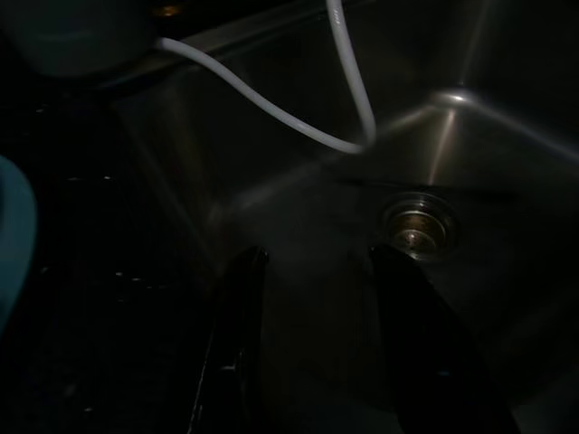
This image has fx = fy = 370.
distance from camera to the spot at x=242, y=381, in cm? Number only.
6.8
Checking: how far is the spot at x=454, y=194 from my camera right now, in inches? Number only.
19.0
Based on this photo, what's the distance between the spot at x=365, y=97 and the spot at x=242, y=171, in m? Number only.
0.200
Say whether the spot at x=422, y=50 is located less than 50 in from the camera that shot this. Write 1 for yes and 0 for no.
1
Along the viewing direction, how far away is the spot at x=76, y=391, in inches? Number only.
5.2
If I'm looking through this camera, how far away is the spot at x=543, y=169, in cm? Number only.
47.9
